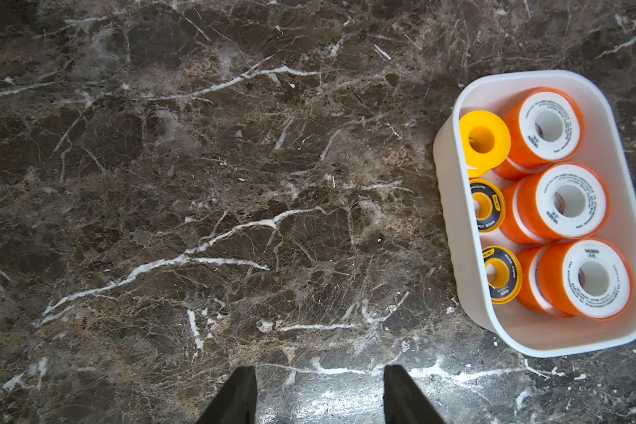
the storage box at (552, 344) horizontal offset from tool tip	right: 209 millimeters
